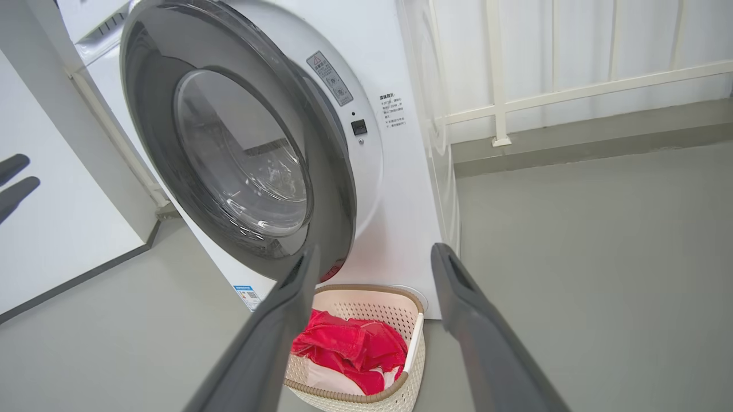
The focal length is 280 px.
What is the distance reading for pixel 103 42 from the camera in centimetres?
49.5

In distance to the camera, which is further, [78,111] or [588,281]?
[78,111]

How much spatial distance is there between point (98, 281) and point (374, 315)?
1.668 m

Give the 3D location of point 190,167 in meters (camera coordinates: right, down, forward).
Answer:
(-0.341, -0.075, 0.560)

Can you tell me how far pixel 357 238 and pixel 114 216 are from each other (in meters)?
1.704

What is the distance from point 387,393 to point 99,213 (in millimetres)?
1884

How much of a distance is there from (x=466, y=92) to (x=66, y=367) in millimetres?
1733

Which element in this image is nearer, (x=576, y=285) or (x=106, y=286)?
(x=576, y=285)

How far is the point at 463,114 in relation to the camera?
1120 millimetres

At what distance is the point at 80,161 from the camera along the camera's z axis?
4.822 feet

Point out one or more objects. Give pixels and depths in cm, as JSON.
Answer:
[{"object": "white railing", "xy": [572, 86], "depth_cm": 103.5}, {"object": "white panel", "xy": [58, 229], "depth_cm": 144.3}]

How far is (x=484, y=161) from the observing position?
1.106 metres

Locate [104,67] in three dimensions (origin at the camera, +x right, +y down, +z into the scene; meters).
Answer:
(-0.469, -0.254, 0.497)

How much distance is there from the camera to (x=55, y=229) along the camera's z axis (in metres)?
1.436

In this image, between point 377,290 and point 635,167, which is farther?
point 635,167

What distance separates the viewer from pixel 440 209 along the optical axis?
1.584 feet

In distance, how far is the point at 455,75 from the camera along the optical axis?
112.4 cm

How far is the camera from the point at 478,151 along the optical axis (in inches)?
45.42
